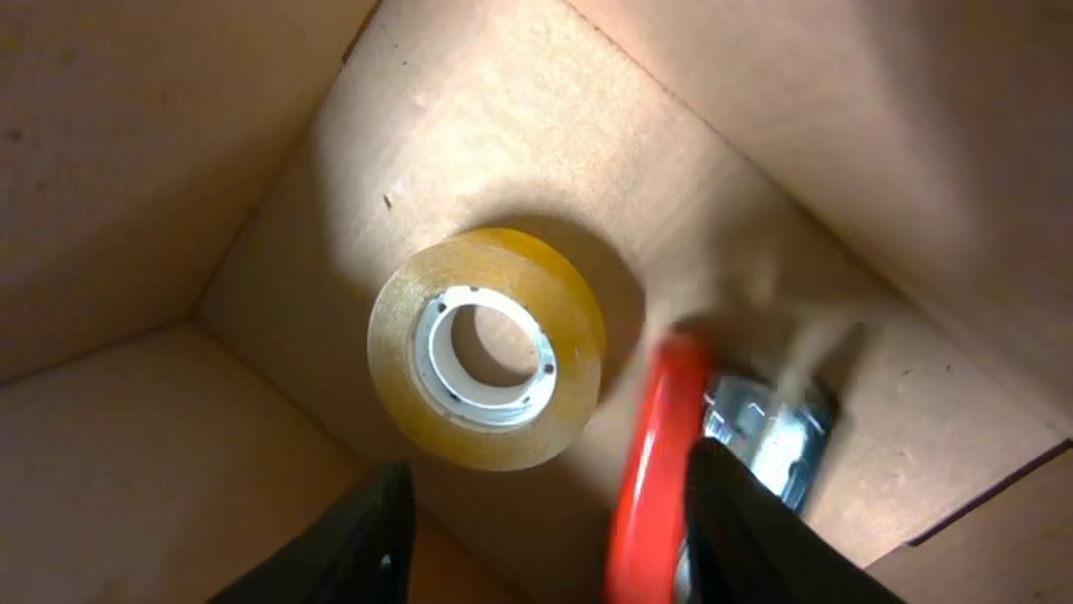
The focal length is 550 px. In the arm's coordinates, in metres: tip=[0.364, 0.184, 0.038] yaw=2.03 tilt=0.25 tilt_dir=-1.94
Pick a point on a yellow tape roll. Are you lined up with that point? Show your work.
Yellow tape roll: at (493, 428)
Spot straight below the gripper: (556, 416)
Gap right in the picture ~ -0.016 m
Gap up in the picture ~ -0.005 m
Picture right, in the arm's axes = (cos(yaw), sin(yaw)) = (cos(2.03), sin(2.03)) = (-0.443, 0.896)
Picture up, in the arm's axes = (-sin(yaw), cos(yaw)) = (-0.896, -0.443)
Move = gap right * picture right + gap up * picture up = -0.016 * (-0.443, 0.896) + (-0.005) * (-0.896, -0.443) = (0.012, -0.012) m
Goal = tip + move = (0.364, 0.184) + (0.012, -0.012) = (0.376, 0.172) m
Length of the move = sqrt(0.012**2 + (-0.012)**2) = 0.017 m
Lined up (within 0.02 m)? 0.017 < 0.02, so yes
